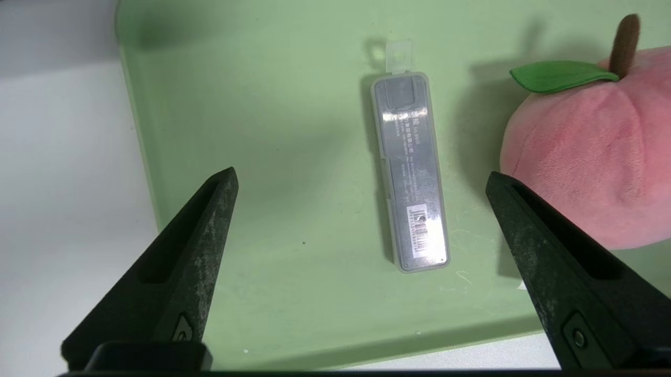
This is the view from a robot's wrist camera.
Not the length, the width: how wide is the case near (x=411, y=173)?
Close to 3.5 centimetres.
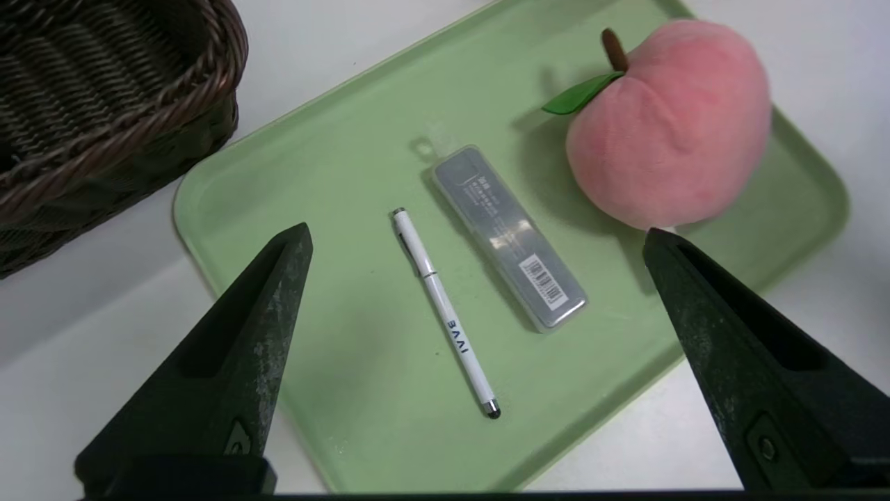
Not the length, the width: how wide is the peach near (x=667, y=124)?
Close to 9.8 centimetres.
